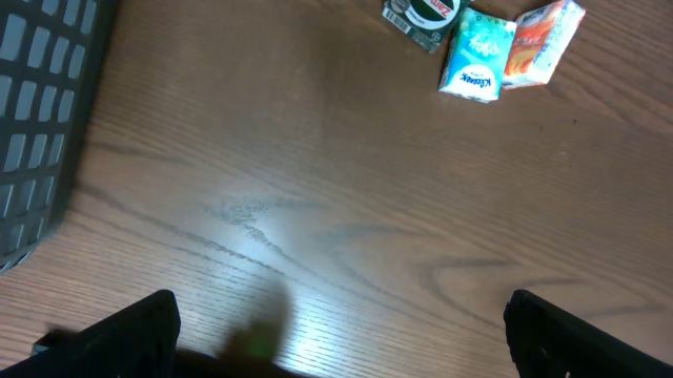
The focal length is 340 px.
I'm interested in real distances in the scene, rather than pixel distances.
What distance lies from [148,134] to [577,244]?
1.541ft

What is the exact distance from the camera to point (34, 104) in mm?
231

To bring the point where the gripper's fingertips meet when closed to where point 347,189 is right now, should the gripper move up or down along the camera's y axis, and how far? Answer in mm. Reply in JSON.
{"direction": "up", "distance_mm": 34}

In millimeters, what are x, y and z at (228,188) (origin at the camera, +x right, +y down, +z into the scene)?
(-108, -1, 338)

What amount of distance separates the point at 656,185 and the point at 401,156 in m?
0.301

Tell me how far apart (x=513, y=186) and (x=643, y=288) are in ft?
0.684

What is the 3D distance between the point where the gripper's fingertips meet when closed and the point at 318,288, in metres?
0.273

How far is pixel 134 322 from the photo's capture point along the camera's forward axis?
79 millimetres

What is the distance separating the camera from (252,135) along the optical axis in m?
0.334

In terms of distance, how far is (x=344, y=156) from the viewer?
34.6cm

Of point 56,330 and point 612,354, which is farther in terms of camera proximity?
point 56,330

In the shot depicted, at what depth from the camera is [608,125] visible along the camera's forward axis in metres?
0.370

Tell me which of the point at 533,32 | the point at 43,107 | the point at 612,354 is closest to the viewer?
the point at 612,354

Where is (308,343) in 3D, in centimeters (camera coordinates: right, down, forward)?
(-3.2, 16.5, 36.4)

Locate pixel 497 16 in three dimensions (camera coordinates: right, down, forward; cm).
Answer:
(16.3, -17.7, 34.4)

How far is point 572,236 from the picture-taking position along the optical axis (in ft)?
1.249

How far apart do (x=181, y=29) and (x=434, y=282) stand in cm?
36.0

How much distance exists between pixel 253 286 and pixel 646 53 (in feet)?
1.597

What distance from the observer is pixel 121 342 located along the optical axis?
0.075 meters

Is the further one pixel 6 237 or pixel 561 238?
pixel 561 238

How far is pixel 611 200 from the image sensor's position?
38.0 centimetres

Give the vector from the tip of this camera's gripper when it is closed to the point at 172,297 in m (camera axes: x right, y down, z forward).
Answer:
(-0.046, -0.003, 0.002)

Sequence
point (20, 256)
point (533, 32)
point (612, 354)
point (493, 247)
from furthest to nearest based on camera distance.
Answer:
point (493, 247) > point (533, 32) > point (20, 256) > point (612, 354)

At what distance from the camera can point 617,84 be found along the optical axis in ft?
1.200

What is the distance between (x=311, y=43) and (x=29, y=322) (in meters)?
0.390

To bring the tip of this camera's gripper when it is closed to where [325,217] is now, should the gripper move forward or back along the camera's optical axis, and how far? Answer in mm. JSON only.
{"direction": "forward", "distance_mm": 255}

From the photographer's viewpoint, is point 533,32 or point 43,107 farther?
point 533,32
